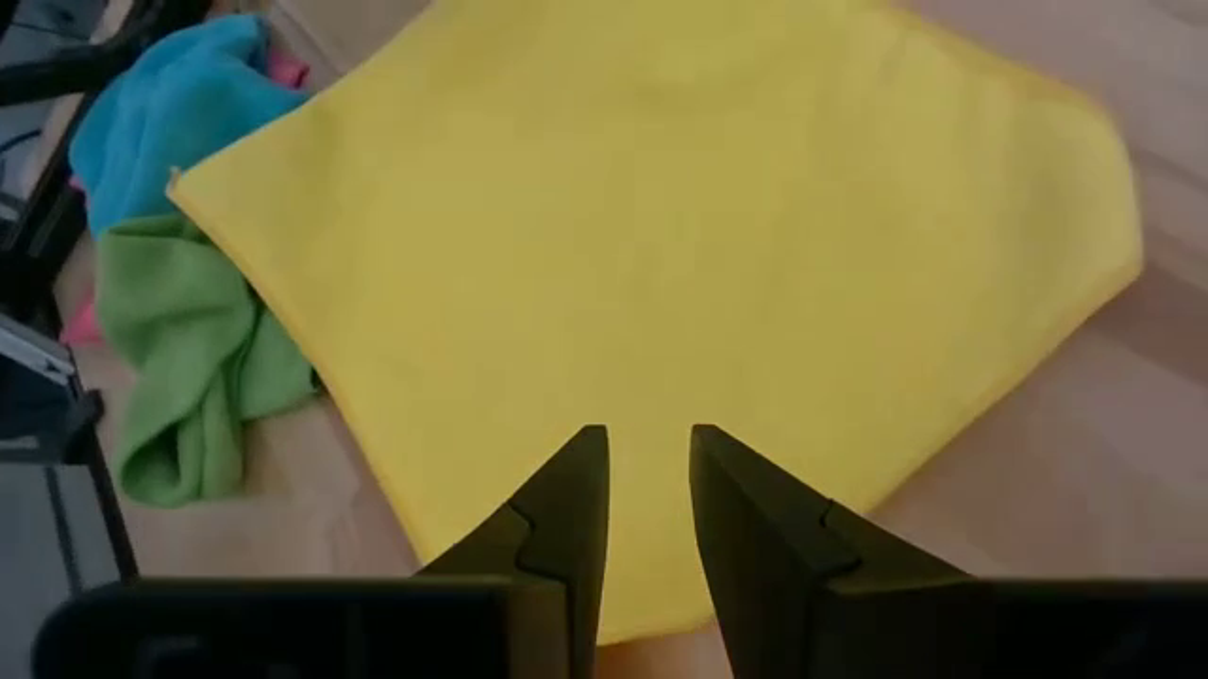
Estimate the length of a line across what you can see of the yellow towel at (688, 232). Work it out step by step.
Physical span ~ 31.1 cm
Endpoints: (364, 453), (964, 44)
Span in the image = sqrt((964 - 364)**2 + (453 - 44)**2) = 726 px
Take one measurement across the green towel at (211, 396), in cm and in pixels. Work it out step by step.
Physical span ~ 16.4 cm
Endpoints: (189, 221), (224, 495)
Span in the image = sqrt((224 - 189)**2 + (495 - 221)**2) = 276 px
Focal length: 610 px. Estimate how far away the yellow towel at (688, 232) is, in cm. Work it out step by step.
Distance = focal length * physical span / span in the image = 610 * 31.1 / 726 = 26.1 cm
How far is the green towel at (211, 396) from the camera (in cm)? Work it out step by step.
Distance = focal length * physical span / span in the image = 610 * 16.4 / 276 = 36.2 cm
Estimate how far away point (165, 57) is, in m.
0.44
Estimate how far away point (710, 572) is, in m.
0.10
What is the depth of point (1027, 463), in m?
0.18
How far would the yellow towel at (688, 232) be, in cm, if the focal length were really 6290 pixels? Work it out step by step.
Distance = focal length * physical span / span in the image = 6290 * 31.1 / 726 = 269.4 cm
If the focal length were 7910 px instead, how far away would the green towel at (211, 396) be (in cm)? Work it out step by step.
Distance = focal length * physical span / span in the image = 7910 * 16.4 / 276 = 470.0 cm
